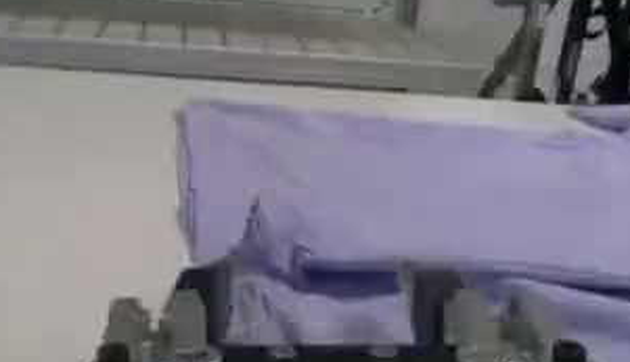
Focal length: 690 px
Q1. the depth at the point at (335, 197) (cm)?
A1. about 37 centimetres

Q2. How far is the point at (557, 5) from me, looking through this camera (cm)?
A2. about 120 centimetres

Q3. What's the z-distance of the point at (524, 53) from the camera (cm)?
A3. about 91 centimetres

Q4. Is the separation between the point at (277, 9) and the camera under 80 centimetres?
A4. no

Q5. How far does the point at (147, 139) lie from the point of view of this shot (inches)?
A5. about 16 inches

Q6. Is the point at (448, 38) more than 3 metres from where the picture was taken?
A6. no

